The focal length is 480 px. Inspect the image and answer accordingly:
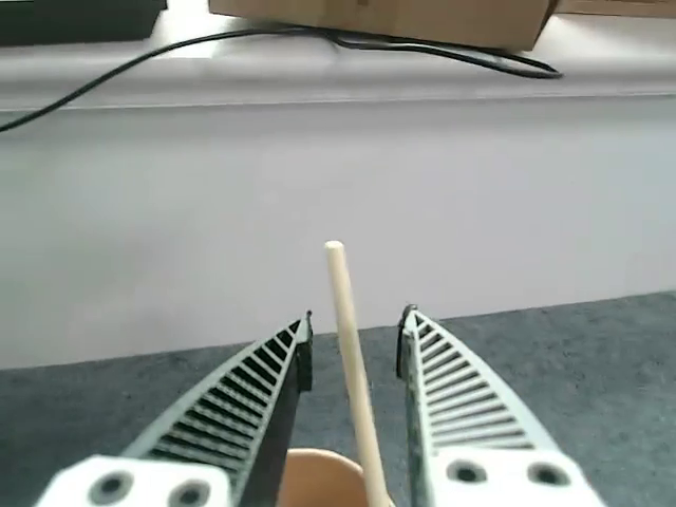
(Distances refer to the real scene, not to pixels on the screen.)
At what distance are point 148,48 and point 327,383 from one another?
0.30 meters

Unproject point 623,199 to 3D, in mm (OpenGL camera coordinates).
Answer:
(262, 47, -436)

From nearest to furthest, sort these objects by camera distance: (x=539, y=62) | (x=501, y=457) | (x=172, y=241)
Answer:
(x=501, y=457), (x=539, y=62), (x=172, y=241)

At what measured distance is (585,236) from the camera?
45.8 cm

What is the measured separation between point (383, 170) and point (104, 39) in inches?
7.98

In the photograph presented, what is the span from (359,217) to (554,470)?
1.056ft

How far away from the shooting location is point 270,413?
0.315 ft

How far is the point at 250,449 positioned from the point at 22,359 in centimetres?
43.1

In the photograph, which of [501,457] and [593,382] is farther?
[593,382]

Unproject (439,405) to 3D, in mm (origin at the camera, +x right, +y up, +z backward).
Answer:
(20, -30, -93)

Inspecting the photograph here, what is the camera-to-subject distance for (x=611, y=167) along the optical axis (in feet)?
1.34

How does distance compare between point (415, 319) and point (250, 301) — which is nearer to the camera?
point (415, 319)

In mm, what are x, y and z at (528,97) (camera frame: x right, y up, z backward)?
(139, 110, -345)

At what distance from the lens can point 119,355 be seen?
443 mm

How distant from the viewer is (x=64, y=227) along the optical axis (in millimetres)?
354

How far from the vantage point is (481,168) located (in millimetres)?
382

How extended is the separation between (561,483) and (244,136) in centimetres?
29.7

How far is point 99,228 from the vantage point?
359mm

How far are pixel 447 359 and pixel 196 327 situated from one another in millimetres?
369

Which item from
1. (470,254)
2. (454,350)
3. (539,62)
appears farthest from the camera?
(470,254)

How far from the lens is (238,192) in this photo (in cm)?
35.8

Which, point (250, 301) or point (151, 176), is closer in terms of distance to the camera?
point (151, 176)

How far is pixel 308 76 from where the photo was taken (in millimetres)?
289
